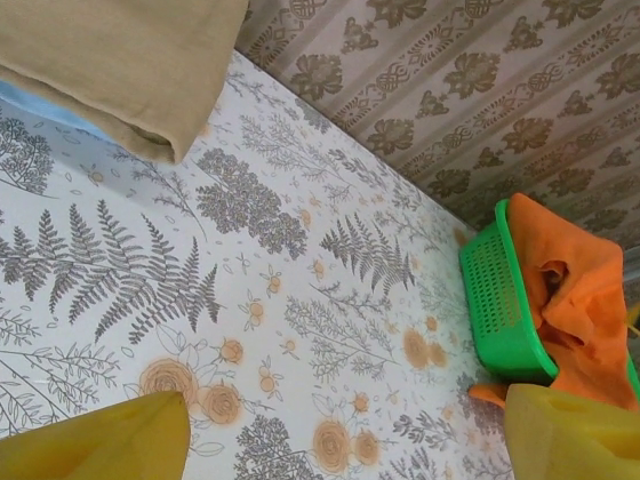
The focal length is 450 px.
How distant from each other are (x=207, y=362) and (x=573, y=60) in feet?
1.781

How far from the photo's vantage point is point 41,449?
0.240 ft

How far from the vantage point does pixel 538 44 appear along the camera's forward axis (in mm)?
520

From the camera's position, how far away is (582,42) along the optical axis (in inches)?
20.34

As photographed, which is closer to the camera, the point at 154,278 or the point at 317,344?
the point at 154,278

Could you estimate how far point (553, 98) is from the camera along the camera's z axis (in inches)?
22.83

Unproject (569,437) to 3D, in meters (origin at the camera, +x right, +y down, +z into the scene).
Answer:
(0.039, 0.031, 0.067)

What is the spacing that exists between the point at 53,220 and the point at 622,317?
0.743 metres

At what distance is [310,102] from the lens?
599mm

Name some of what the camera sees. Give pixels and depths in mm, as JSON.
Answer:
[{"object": "tan cloth", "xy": [93, 40], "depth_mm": 271}, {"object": "trousers", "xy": [577, 303], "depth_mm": 636}]

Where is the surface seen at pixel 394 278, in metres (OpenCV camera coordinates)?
(0.090, 0.046, 0.529)

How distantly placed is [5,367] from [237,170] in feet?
0.808

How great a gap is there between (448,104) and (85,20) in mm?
453

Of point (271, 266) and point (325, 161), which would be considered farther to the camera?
point (325, 161)

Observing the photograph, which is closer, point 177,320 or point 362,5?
point 177,320

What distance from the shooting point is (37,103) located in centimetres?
28.7

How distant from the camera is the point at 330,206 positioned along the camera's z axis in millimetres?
504

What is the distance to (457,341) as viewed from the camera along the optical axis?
56.3cm
